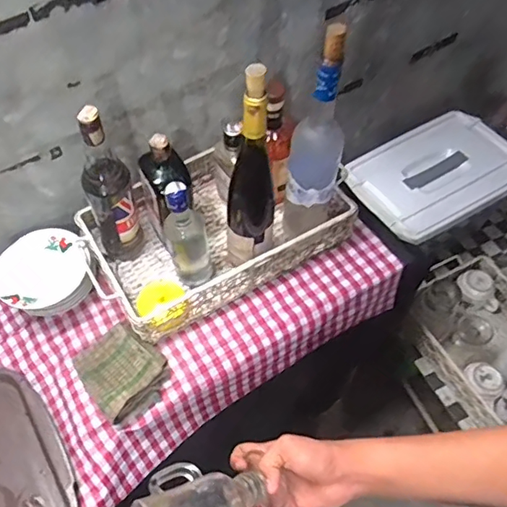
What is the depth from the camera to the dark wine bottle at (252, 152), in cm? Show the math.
Edges: (251, 64), (250, 259)
Actual size across the line of sight: about 27.6 cm
Size in pixels = sqrt((251 - 250)^2 + (259 - 64)^2) = 195 px
Focal length: about 500 px
Depth = focal length * actual size / size in pixels = 500 * 27.6 / 195 = 70.8 cm
